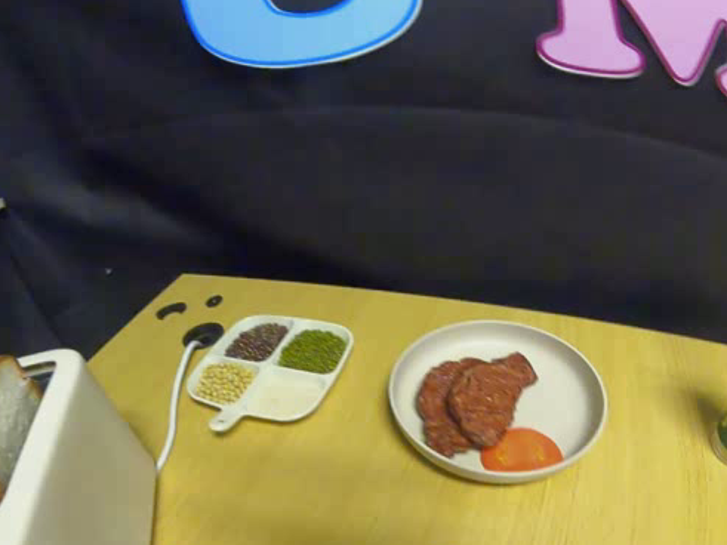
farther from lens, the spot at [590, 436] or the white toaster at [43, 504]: The spot at [590, 436]
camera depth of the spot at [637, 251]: 529 mm
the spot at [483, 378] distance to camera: 421 mm
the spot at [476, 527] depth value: 312 mm
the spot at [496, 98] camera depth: 494 mm
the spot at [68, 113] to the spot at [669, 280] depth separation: 127 mm
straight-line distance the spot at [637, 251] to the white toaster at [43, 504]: 633 mm
